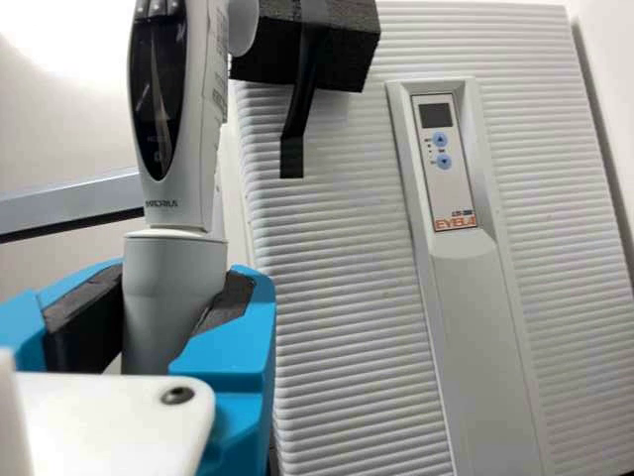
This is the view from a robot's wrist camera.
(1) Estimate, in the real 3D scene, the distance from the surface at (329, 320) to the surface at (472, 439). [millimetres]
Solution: 143 mm
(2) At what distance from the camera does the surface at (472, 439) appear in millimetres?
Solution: 337 mm
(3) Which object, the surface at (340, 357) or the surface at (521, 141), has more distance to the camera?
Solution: The surface at (521, 141)
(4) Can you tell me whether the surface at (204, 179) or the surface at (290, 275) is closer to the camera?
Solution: The surface at (204, 179)
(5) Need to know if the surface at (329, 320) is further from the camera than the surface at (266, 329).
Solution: Yes
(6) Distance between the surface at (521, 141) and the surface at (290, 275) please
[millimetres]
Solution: 238 mm
